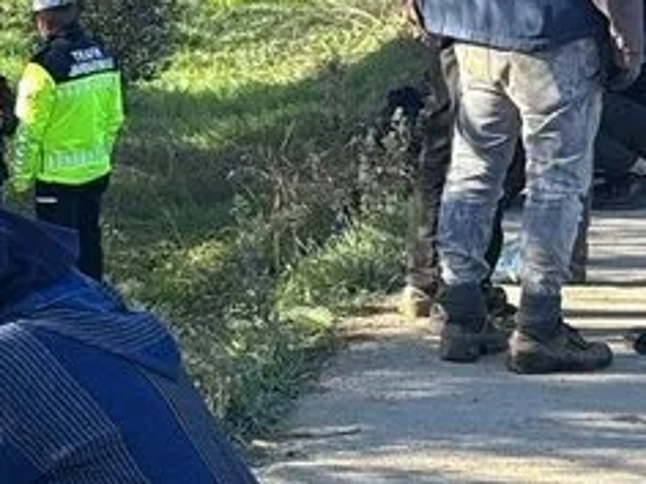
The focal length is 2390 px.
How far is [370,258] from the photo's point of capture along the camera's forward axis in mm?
8969

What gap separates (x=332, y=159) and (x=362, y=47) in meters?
7.63

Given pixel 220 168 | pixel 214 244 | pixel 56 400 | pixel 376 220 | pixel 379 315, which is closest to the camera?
pixel 56 400

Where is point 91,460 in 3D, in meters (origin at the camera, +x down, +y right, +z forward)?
(0.34, -0.36, 3.74)

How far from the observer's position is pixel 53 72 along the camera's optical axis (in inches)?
412

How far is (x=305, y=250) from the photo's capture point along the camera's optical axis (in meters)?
10.1

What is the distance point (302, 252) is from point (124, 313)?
6.12 meters

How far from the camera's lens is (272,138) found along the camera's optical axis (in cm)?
1586

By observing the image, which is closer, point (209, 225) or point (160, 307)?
point (160, 307)

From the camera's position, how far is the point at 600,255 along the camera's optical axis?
915 cm

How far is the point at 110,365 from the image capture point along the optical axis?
12.4 feet

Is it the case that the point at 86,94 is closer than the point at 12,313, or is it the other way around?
the point at 12,313

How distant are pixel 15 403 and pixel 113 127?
702 cm

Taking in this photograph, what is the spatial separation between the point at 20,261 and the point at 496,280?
456 centimetres

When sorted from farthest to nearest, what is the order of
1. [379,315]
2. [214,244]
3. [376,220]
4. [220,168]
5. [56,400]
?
[220,168] → [214,244] → [376,220] → [379,315] → [56,400]

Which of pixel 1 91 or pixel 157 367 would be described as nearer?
pixel 157 367

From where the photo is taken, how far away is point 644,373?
714 cm

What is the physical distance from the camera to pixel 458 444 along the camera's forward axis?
6.40 metres

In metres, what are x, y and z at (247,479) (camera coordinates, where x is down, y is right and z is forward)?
(0.40, -0.13, 3.99)

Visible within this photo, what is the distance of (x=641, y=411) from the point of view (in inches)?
265

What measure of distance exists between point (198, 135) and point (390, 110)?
20.2 ft

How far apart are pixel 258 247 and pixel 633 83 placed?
4.07m

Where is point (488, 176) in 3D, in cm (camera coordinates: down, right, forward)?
(-19, 47, 688)
